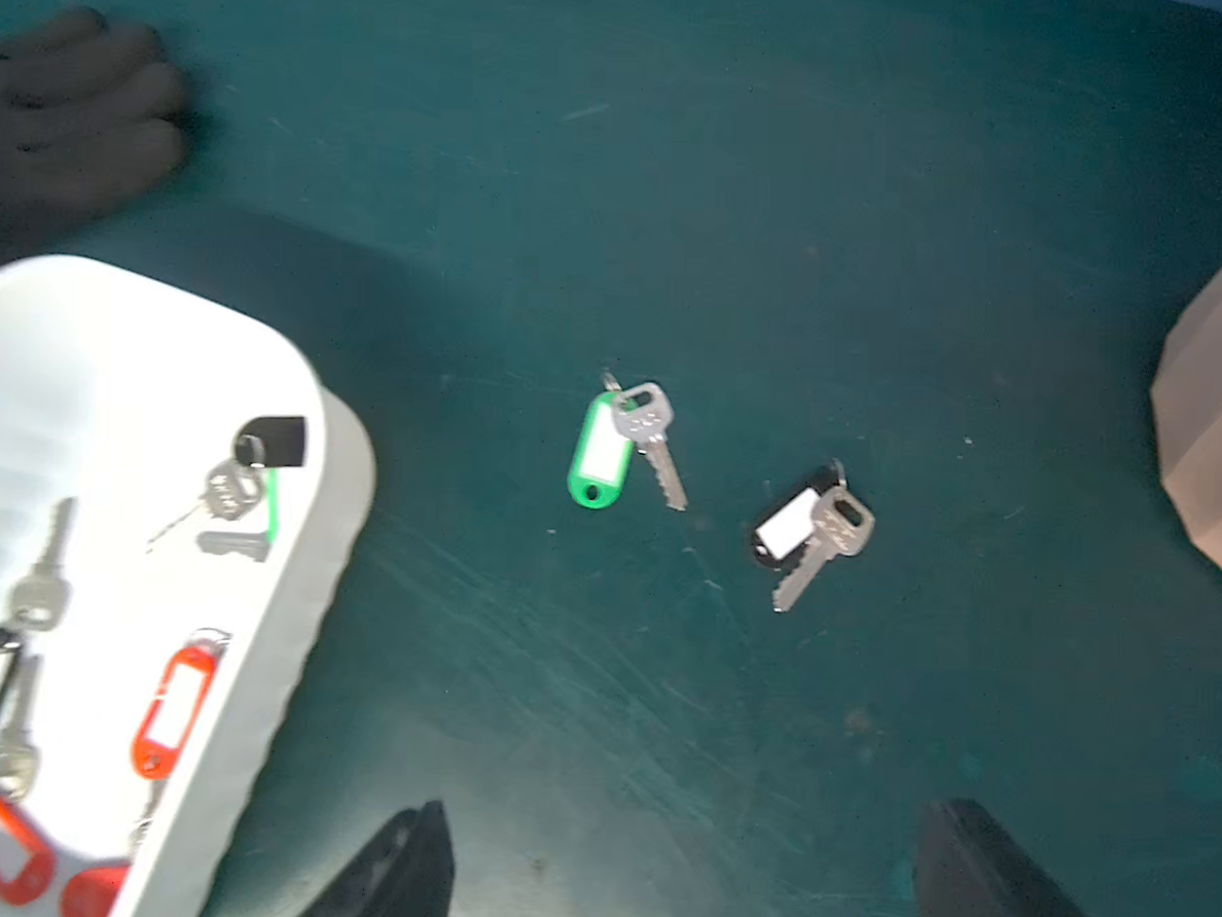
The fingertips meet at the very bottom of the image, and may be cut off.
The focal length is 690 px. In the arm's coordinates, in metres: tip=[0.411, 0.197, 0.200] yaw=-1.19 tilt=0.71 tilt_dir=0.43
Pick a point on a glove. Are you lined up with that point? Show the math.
Glove: pixel (29, 139)
Spot straight below the gripper: (701, 733)
Error right in the image ≈ -0.313 m
Error up in the image ≈ 0.243 m
Image right, in the arm's axes = (cos(yaw), sin(yaw)) = (cos(-1.19), sin(-1.19)) = (0.372, -0.928)
Image up, in the arm's axes = (-sin(yaw), cos(yaw)) = (0.928, 0.372)
Move = error right × image right + error up × image up = -0.313 × (0.372, -0.928) + 0.243 × (0.928, 0.372) = (0.109, 0.381) m
Target = tip + move = (0.411, 0.197) + (0.109, 0.381) = (0.520, 0.578) m
Distance to move = √(0.109² + 0.381²) = 0.396 m
Lined up (within 0.02 m)? 0.396 ≥ 0.02, so no
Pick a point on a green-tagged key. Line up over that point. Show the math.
Green-tagged key: pixel (599, 468)
Spot straight below the gripper: (701, 733)
Error right in the image ≈ -0.043 m
Error up in the image ≈ 0.101 m
Image right, in the arm's axes = (cos(yaw), sin(yaw)) = (cos(-1.19), sin(-1.19)) = (0.372, -0.928)
Image up, in the arm's axes = (-sin(yaw), cos(yaw)) = (0.928, 0.372)
Move = error right × image right + error up × image up = -0.043 × (0.372, -0.928) + 0.101 × (0.928, 0.372) = (0.078, 0.077) m
Target = tip + move = (0.411, 0.197) + (0.078, 0.077) = (0.489, 0.274) m
Distance to move = √(0.078² + 0.077²) = 0.110 m
Lined up before the move (within 0.02 m)? 0.110 ≥ 0.02, so no
